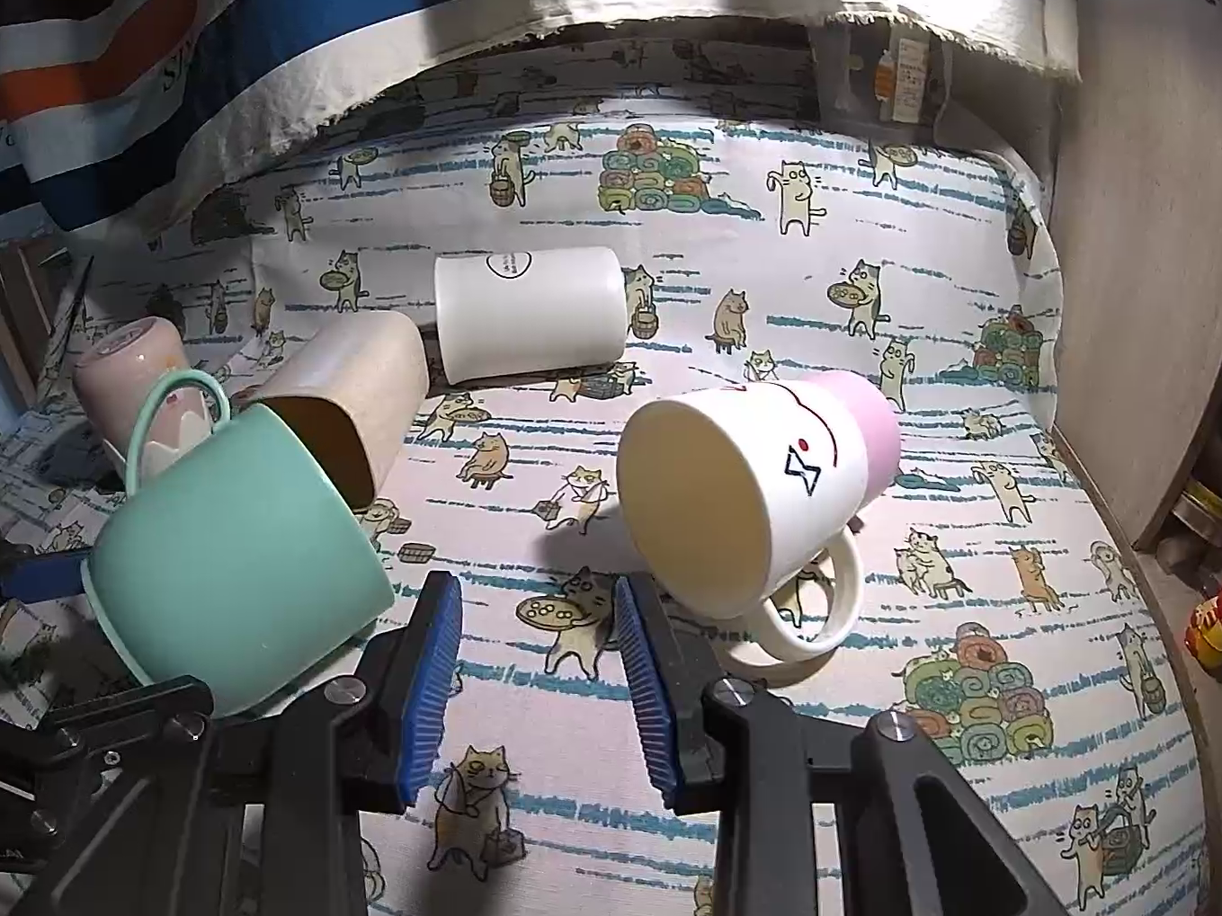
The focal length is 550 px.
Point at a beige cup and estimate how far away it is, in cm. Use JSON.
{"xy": [352, 391], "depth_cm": 23.7}
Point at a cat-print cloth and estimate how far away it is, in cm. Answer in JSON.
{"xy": [776, 249], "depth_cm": 32.8}
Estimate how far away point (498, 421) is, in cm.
31.6
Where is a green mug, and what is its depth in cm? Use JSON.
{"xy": [232, 569], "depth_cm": 14.4}
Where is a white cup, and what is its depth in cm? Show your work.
Location: (521, 309)
Edges: (437, 321), (625, 298)
Span in the image = √((625 - 437)² + (321 - 298)²) = 189 px
Actual span ≈ 10.9 cm
Depth = focal length × actual span / span in the image = 550 × 10.9 / 189 = 31.7 cm
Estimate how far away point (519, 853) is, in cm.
13.1
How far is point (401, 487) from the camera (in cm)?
27.7
